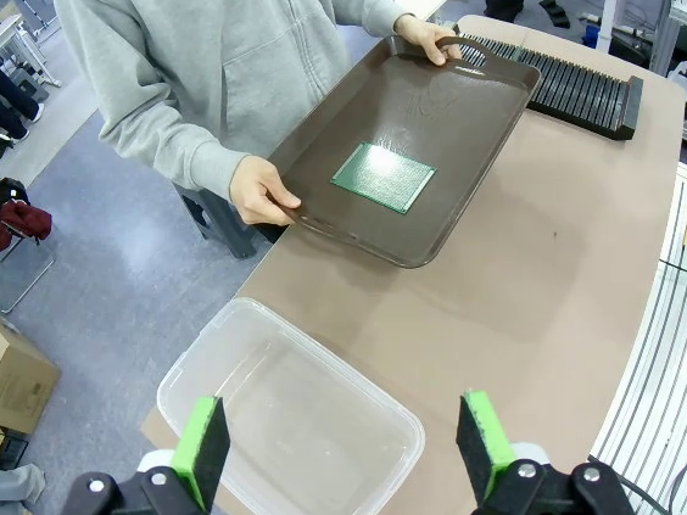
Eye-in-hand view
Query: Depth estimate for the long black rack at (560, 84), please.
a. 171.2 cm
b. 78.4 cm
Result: b
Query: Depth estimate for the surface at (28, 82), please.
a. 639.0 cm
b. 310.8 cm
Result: b
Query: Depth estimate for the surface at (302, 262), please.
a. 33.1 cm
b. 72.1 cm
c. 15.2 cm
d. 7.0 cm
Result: b
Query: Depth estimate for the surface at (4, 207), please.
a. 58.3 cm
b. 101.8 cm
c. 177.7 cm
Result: c
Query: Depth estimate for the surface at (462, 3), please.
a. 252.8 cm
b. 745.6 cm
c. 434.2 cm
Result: a
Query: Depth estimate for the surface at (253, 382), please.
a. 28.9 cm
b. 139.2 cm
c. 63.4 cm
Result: c
